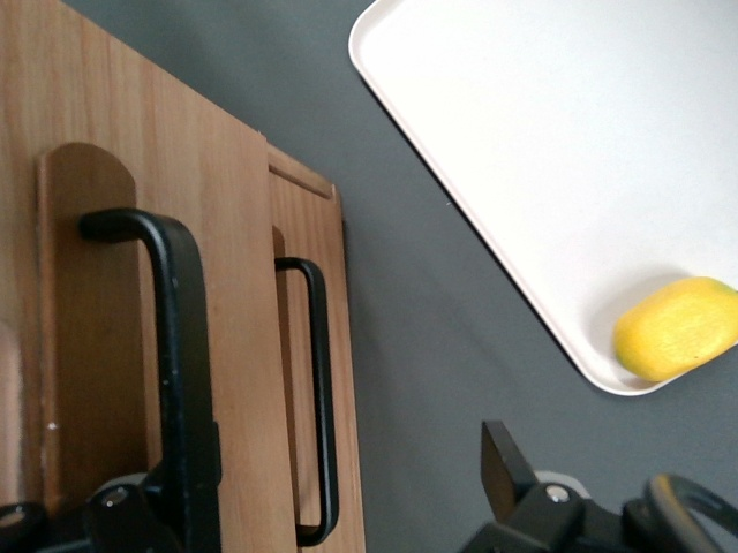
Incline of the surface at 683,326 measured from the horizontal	8°
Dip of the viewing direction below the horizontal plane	71°
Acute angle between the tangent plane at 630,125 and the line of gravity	89°
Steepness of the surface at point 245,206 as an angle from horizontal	85°
